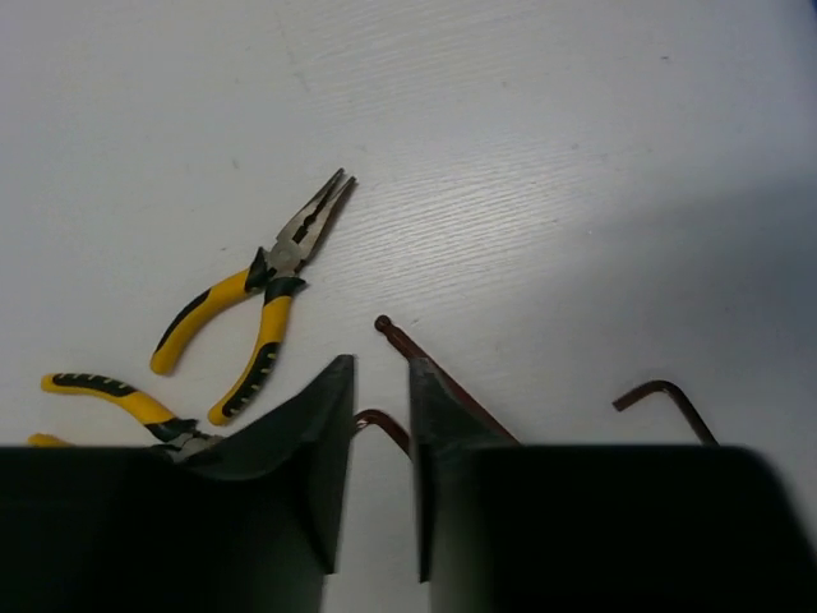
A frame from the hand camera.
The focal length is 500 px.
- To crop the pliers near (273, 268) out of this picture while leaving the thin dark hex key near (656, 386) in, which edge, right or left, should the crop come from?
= left
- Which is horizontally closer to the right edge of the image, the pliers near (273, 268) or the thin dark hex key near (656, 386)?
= the thin dark hex key
